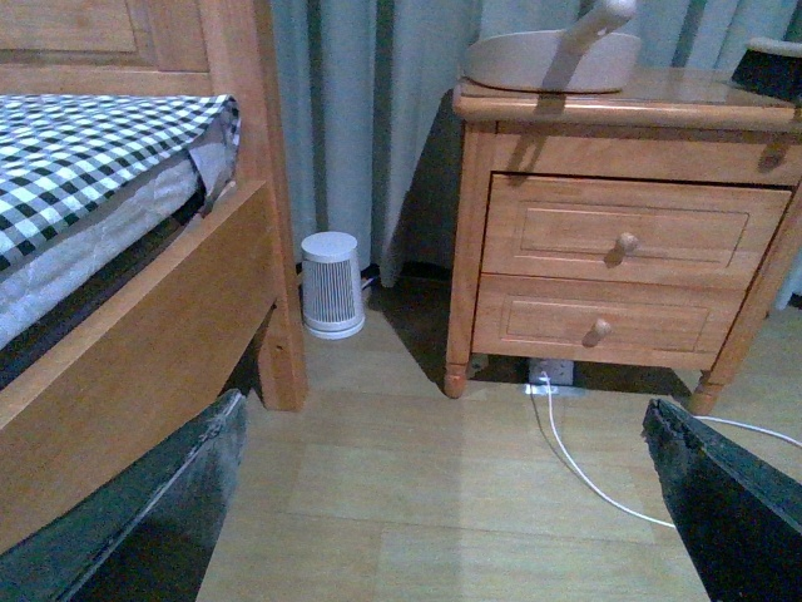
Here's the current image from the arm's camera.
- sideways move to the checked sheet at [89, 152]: 0.231 m to the left
